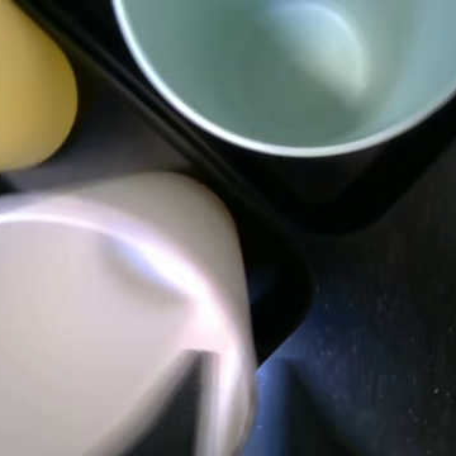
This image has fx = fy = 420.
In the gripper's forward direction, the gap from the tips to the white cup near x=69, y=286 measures 0.031 m.
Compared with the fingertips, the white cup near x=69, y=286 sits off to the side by 0.058 m left.
